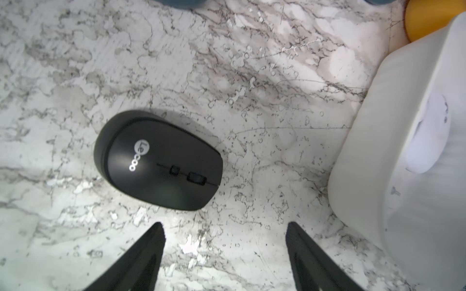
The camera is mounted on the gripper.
Operator: Aligning with the black mouse. Lateral correction? Vertical correction (millimeters)?
Robot: 52 left / 24 up
Operator: Give the distance from the end effector fingertips to the white round-cornered plastic bin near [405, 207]. Report lengths in millimeters. Just the number.
Robot: 284
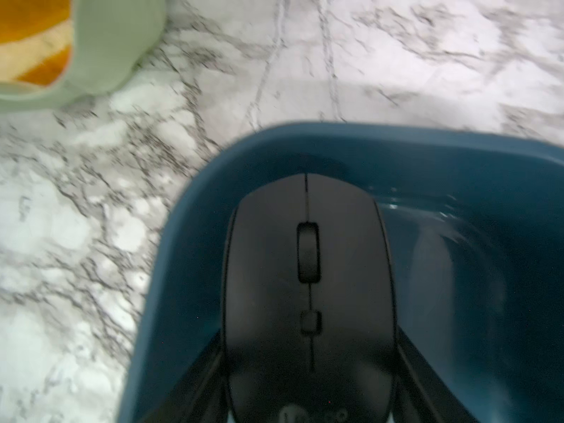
Operator: Aligning with the dark blue bin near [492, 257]. Lateral correction? Vertical correction (millimeters)?
Robot: 97 right / 6 up
Operator: Give the distance from the end effector fingertips to the smooth black oval mouse. Report lengths in millimeters. Just the number.
Robot: 34
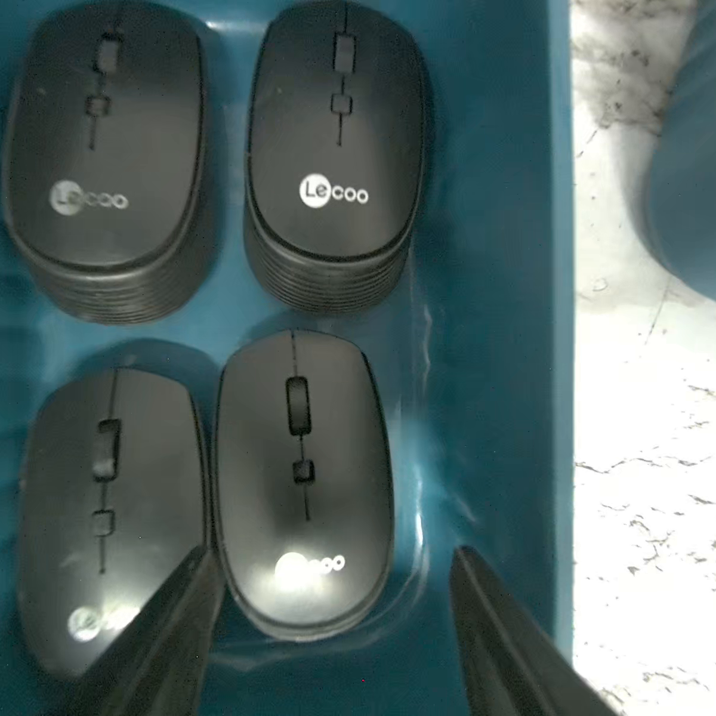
Operator: Aligning with the smooth black oval mouse near [102, 162]. Lateral correction? Vertical correction (millimeters)?
Robot: 66 left / 82 up
